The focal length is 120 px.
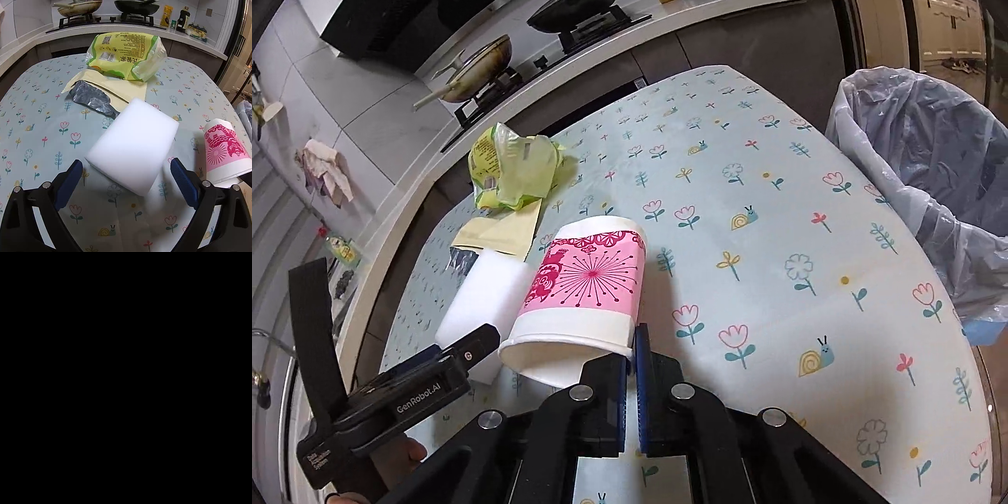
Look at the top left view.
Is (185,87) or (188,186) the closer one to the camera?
(188,186)

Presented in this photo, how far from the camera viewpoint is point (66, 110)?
184 mm

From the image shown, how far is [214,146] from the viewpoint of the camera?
11.0 cm

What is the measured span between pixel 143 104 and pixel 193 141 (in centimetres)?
9.9

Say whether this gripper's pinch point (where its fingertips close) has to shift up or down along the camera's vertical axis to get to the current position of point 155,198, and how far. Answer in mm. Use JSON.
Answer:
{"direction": "down", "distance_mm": 49}

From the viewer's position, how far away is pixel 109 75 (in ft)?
0.81

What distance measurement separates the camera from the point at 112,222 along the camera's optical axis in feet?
0.32

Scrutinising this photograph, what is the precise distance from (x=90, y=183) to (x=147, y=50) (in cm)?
21.6

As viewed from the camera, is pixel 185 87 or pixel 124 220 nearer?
pixel 124 220

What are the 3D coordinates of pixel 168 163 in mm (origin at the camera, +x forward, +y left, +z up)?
(143, -55, -49)

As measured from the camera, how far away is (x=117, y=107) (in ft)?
0.57

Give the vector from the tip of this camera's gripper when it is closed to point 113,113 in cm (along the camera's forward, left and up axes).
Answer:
(4.3, 1.8, 5.3)

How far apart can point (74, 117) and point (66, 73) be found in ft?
0.53

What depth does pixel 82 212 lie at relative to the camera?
0.332 feet

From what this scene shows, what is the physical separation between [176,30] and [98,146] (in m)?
1.11

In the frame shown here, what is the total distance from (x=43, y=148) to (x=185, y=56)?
85.0 cm

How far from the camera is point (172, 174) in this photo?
0.357 feet

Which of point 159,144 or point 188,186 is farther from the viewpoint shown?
point 159,144

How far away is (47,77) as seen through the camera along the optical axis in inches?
9.81

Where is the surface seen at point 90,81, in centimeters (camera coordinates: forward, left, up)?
(17.6, 5.6, 7.2)

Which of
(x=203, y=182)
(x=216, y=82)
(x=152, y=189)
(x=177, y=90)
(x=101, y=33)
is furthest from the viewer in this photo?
(x=216, y=82)

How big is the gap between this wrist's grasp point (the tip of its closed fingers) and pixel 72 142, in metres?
0.08

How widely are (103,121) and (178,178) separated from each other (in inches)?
5.01

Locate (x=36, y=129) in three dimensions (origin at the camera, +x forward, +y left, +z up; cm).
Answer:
(15.7, 14.8, -0.7)

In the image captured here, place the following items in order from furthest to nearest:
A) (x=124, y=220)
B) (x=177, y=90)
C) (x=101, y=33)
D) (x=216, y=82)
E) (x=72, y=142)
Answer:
(x=216, y=82) → (x=101, y=33) → (x=177, y=90) → (x=72, y=142) → (x=124, y=220)

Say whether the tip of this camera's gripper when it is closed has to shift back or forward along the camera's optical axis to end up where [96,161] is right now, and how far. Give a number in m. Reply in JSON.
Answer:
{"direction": "back", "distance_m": 0.026}

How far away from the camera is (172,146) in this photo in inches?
6.22
